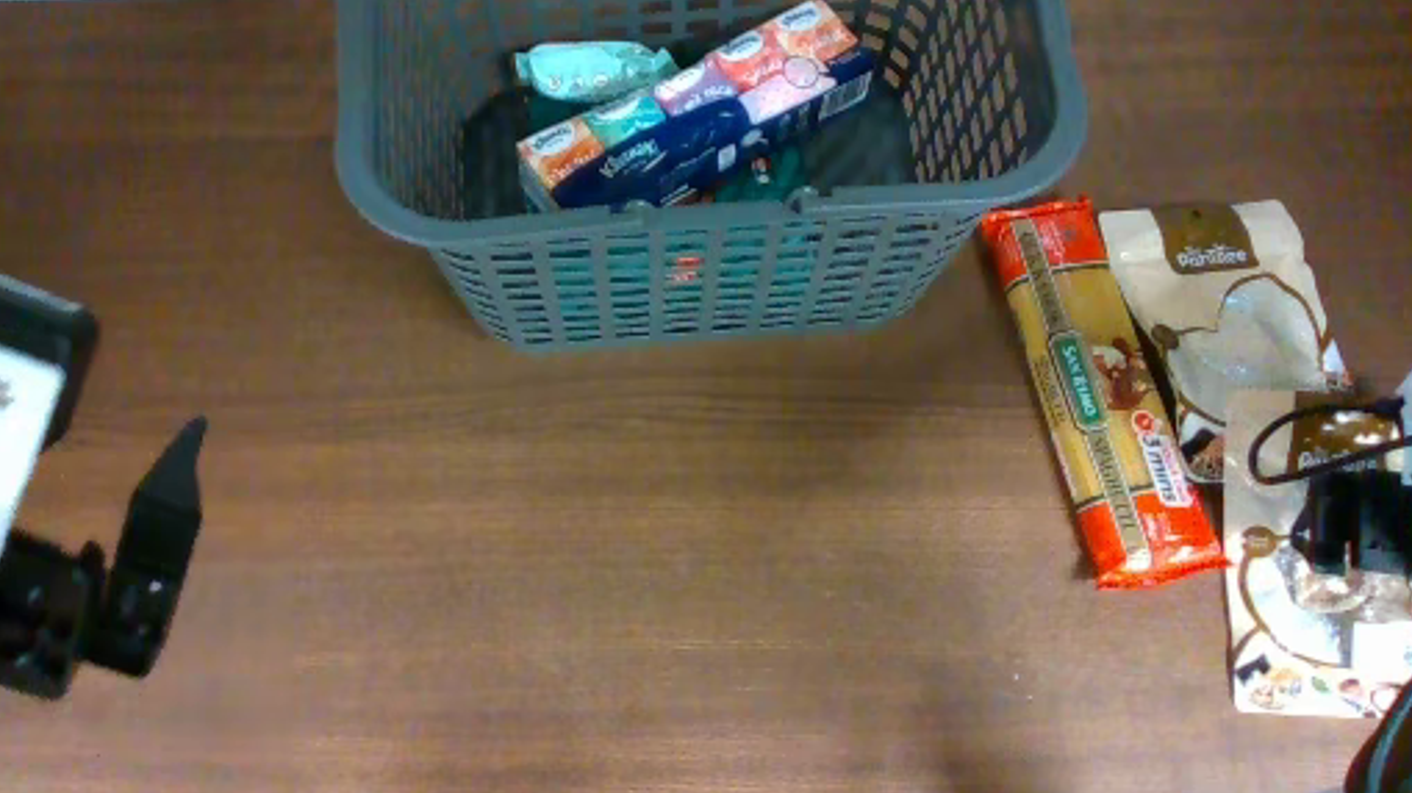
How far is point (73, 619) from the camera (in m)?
0.362
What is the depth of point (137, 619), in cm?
39.1
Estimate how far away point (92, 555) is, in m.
0.356
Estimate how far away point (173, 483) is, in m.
0.389
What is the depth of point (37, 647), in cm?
37.1
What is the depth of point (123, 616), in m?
0.391
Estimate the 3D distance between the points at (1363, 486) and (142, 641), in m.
0.723
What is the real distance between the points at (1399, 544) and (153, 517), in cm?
73.8
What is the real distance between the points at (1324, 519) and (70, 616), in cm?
74.5
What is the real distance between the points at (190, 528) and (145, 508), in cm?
1.4
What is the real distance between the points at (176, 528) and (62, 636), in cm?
4.4
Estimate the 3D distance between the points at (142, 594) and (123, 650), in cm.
3.0
